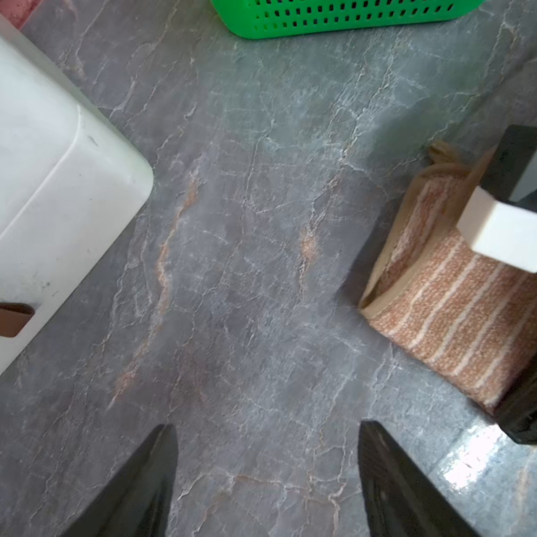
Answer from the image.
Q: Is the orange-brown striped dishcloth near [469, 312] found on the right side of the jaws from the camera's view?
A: Yes
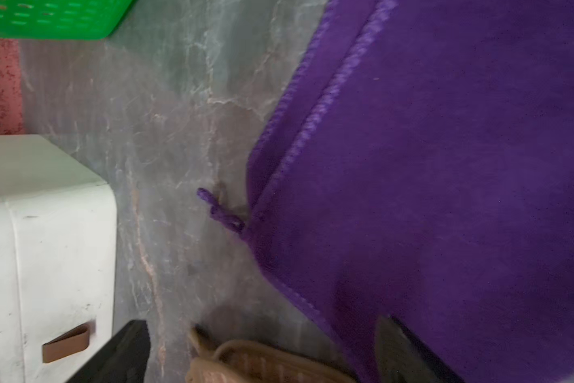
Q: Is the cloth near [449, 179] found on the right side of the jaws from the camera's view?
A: Yes
